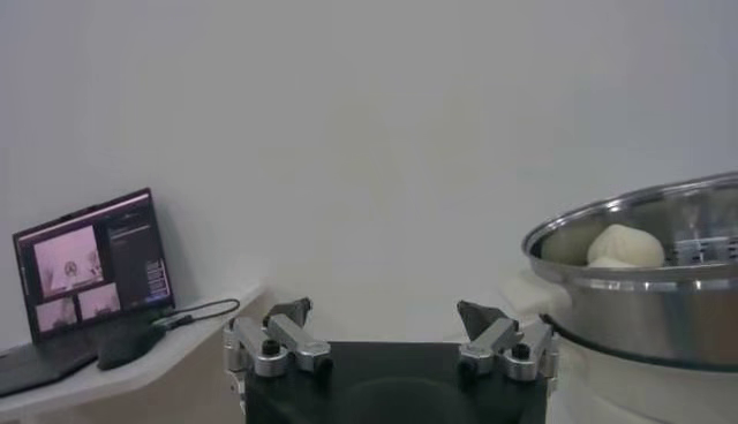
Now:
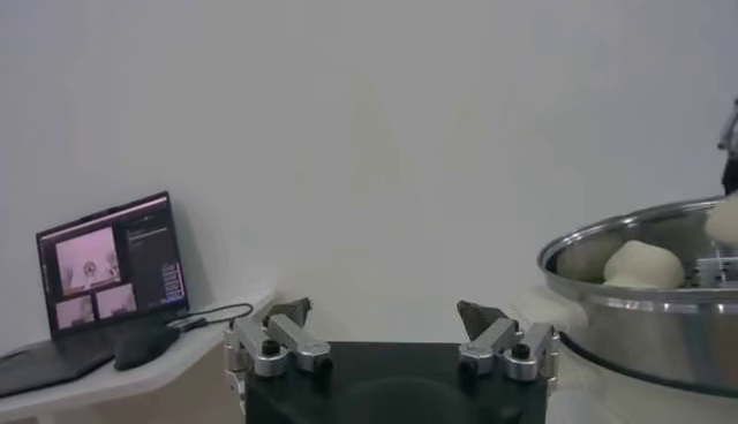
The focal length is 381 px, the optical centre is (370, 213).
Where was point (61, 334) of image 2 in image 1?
[43, 337]
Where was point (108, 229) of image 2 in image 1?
[89, 228]
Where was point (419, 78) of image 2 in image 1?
[402, 68]
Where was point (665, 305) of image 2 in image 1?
[646, 284]
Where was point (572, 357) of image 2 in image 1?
[557, 340]
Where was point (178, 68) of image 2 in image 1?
[156, 61]
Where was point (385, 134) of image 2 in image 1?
[370, 125]
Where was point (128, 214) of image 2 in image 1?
[109, 212]
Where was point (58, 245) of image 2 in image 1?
[36, 246]
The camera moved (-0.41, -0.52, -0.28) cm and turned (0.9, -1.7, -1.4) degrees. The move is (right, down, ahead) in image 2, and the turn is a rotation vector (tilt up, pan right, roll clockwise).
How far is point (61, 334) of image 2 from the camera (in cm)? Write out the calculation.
Same point in image 1: (43, 337)
Lens distortion: small
With the camera's turn undone = (43, 337) rotated by (-0.9, 1.7, 1.4) degrees = (58, 333)
Parallax in x = 58 − 61 = -3 px, too small to triangulate
Estimated depth ≈ 86.4 cm
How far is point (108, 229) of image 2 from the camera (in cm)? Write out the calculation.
Same point in image 1: (89, 228)
Lens distortion: small
With the camera's turn undone = (89, 228) rotated by (-0.9, 1.7, 1.4) degrees = (106, 227)
Parallax in x = 106 − 108 = -2 px, too small to triangulate
Estimated depth ≈ 83.8 cm
